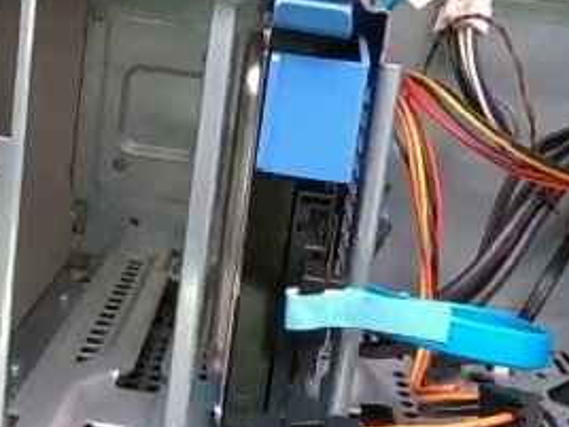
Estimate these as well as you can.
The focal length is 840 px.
Let me know the depth of pixel column 128, row 60.
33.1 centimetres.

Pixel column 187, row 323 — depth?
19.7 centimetres.

I need to know if pixel column 368, row 171 is closer than 33 centimetres to the camera. Answer yes or no.
Yes.

From pixel column 128, row 60, how far is pixel column 119, row 32?
1.1 centimetres.

How far is pixel column 107, row 103 away from pixel column 334, row 147?
17.6 centimetres.

Which sits closer to the camera, pixel column 334, row 147 or pixel column 516, row 175, in this frame?
Pixel column 334, row 147.

How far away does pixel column 107, row 103 sit from the point where this was shot?
33.5 centimetres.

How far back from the lens is pixel column 119, row 32?
32.8 centimetres.

